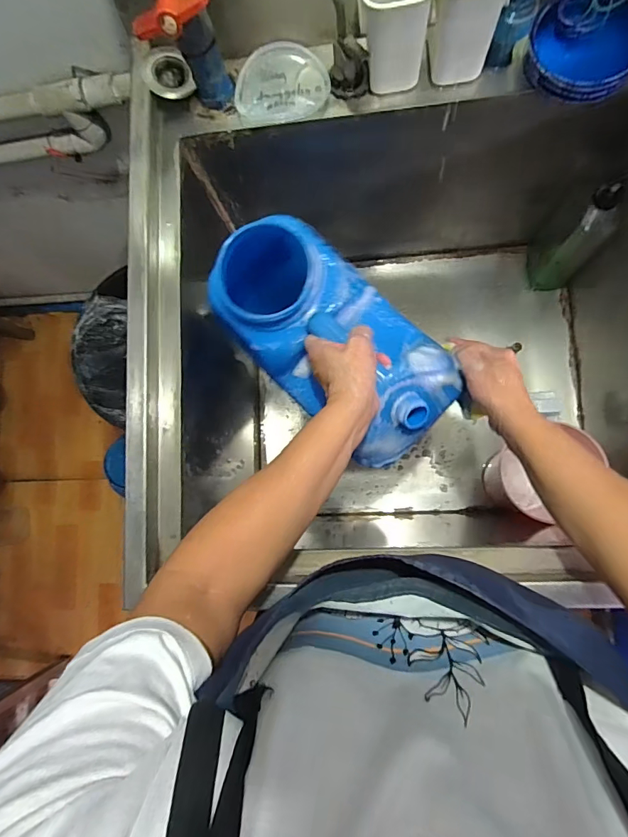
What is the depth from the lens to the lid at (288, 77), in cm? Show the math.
Edge pixels: (235, 83), (330, 82)
Real span parallel to the image plane ≈ 11.6 cm
Apparent span = √((330 − 235)² + (83 − 82)²) = 95 px
Focal length ≈ 440 px
Distance from the camera = focal length × real span / apparent span = 440 × 11.6 / 95 = 53.7 cm
